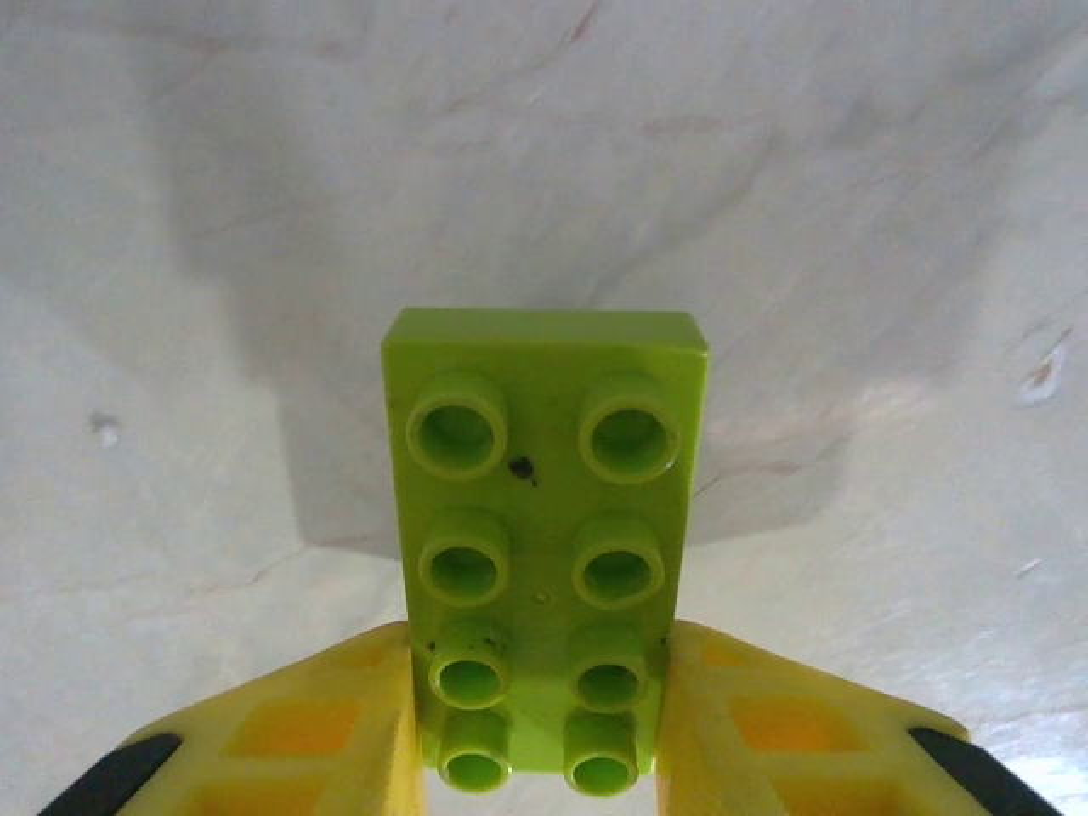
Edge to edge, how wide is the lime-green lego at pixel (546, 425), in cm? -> Around 3.3 cm
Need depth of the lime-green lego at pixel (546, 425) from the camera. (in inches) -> Around 2.8 in
